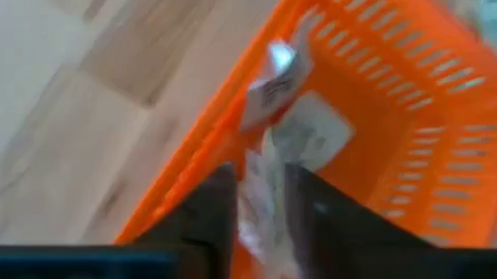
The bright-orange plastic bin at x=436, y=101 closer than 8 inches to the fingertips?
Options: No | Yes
Yes
